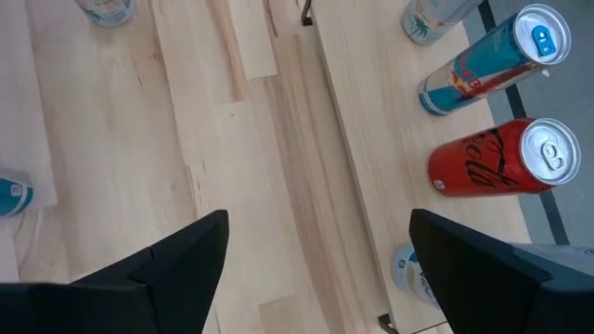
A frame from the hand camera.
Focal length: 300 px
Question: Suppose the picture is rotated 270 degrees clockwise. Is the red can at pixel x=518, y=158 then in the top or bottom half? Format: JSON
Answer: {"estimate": "top"}

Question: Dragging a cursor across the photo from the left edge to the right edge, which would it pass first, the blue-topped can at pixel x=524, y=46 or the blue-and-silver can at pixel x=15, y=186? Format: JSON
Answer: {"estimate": "the blue-and-silver can"}

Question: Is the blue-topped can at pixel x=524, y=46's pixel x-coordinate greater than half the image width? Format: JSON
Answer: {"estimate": "yes"}

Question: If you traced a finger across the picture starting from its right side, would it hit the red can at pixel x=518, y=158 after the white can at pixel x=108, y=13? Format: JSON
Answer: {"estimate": "no"}

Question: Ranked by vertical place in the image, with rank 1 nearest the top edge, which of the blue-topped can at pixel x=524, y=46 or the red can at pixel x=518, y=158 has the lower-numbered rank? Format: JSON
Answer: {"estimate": "the blue-topped can"}

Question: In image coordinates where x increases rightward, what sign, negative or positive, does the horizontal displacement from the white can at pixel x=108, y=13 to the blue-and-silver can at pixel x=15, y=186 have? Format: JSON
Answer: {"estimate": "negative"}

